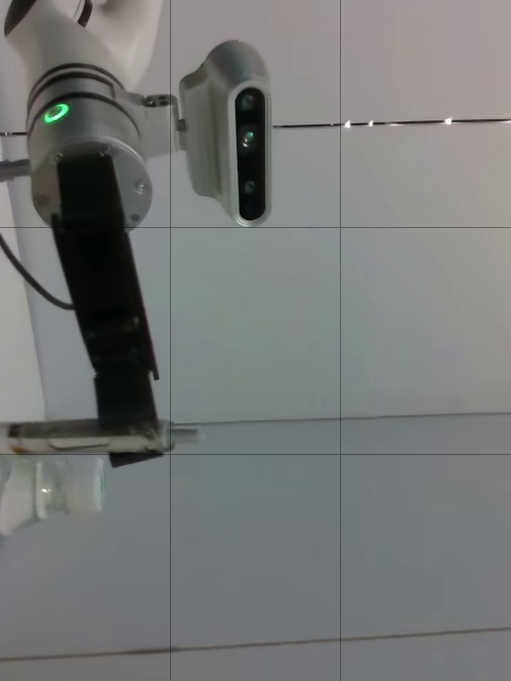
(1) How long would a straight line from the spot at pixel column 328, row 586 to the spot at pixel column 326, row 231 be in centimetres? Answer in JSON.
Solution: {"estimate_cm": 43.5}
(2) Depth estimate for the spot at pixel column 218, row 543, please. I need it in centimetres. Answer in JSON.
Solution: {"estimate_cm": 70.4}
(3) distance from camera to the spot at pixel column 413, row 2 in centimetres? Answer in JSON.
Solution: {"estimate_cm": 73.8}
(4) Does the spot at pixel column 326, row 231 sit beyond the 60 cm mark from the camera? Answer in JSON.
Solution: {"estimate": true}
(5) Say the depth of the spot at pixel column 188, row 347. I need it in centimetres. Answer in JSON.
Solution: {"estimate_cm": 89.3}
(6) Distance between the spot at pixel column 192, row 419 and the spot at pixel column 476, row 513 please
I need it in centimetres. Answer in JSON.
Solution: {"estimate_cm": 40.5}
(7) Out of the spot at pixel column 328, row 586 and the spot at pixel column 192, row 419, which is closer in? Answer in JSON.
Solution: {"estimate": "spot at pixel column 328, row 586"}
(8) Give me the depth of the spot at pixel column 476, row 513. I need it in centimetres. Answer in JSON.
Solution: {"estimate_cm": 74.9}
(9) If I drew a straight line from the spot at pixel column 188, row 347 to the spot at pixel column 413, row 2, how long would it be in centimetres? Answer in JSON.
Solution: {"estimate_cm": 50.1}
